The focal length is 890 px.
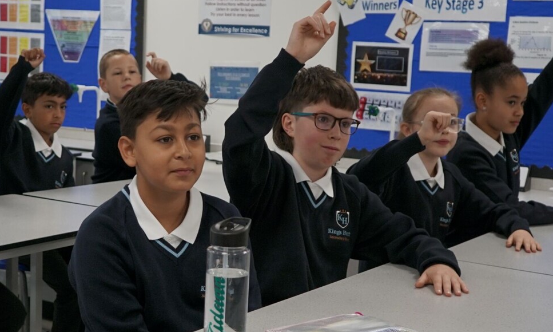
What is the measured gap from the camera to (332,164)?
88.6 inches

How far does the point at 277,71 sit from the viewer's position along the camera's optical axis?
1.87m

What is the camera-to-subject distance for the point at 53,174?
3.57 metres

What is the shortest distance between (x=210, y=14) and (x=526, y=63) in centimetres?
166

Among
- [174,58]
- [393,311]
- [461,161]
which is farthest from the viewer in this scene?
[174,58]

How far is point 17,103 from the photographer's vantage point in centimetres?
332

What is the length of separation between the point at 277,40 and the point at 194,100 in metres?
2.84

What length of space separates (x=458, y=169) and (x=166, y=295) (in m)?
1.47

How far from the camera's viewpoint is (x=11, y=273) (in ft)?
9.74

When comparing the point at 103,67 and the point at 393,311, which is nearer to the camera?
the point at 393,311

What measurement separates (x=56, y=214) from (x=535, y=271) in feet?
4.61

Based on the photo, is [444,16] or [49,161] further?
[444,16]

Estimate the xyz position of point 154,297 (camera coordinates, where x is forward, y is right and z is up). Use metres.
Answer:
(1.73, -0.24, -0.26)

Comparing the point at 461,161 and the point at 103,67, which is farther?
the point at 103,67

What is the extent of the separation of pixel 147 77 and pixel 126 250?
3416 mm

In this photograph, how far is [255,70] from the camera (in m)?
4.72

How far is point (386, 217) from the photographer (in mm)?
2314

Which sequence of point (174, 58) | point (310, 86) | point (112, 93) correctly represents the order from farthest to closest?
point (174, 58), point (112, 93), point (310, 86)

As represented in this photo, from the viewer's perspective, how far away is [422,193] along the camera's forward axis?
2.70m

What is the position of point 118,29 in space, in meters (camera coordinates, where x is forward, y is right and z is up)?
(5.03, -0.90, 0.78)

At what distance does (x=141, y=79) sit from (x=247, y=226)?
330 cm

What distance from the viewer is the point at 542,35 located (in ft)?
13.2

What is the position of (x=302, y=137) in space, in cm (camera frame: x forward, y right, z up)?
(220, 6, 7)
